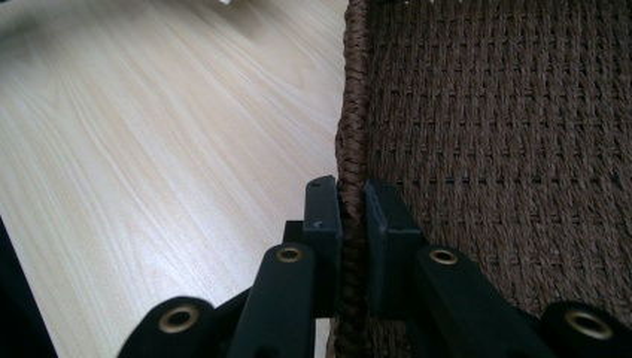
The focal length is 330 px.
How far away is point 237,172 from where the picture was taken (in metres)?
0.236

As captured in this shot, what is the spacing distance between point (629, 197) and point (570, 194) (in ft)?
0.101

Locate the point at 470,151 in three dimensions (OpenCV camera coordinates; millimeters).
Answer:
(92, -16, 192)

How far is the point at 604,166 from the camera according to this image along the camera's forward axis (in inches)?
7.25

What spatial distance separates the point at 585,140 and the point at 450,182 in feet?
0.277

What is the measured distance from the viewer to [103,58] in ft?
0.968

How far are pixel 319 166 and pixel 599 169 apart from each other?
16.7 cm

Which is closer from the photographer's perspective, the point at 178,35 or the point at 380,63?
the point at 380,63

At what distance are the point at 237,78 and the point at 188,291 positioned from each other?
173 millimetres

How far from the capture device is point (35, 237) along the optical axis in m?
0.223

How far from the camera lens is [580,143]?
19.0cm

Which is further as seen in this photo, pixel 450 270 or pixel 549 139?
pixel 549 139

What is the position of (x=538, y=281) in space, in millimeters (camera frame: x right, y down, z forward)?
(115, 53, 166)

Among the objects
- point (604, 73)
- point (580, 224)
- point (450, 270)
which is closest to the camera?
point (450, 270)

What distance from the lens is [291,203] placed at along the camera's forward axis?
22.3 centimetres

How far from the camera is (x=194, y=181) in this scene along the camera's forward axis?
234mm

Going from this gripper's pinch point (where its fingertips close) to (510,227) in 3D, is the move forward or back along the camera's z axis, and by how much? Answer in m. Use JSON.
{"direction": "forward", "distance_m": 0.064}

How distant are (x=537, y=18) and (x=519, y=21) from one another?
1.3cm

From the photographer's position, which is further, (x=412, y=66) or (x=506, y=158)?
(x=412, y=66)

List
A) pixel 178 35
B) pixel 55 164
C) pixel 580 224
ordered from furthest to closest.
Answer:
1. pixel 178 35
2. pixel 55 164
3. pixel 580 224

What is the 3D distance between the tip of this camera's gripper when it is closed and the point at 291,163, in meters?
0.128

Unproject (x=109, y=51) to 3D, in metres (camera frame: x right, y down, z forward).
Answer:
(-0.192, -0.119, 0.299)

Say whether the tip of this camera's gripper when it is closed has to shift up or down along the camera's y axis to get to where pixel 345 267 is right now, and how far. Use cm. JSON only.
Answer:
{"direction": "down", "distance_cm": 1.8}

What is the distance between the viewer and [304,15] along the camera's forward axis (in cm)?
30.5

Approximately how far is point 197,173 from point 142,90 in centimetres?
10.2

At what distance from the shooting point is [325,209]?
86 millimetres

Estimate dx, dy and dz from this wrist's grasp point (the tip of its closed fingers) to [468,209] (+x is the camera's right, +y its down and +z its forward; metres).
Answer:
(0.077, 0.011, 0.069)
